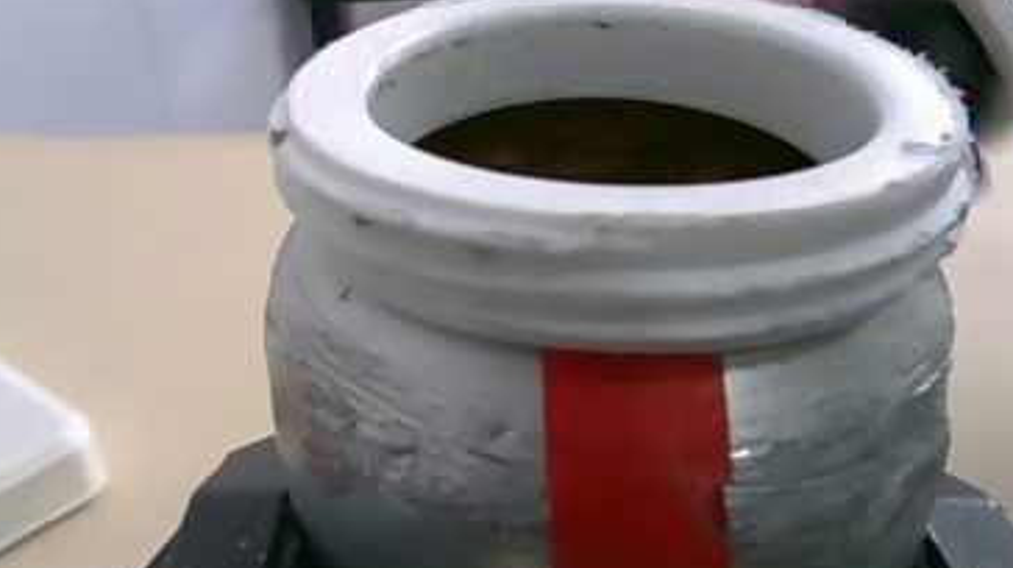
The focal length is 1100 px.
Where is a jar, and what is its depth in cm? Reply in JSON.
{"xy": [610, 430], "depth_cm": 5.8}
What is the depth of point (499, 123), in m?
0.077
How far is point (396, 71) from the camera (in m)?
0.071
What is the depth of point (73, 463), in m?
0.370
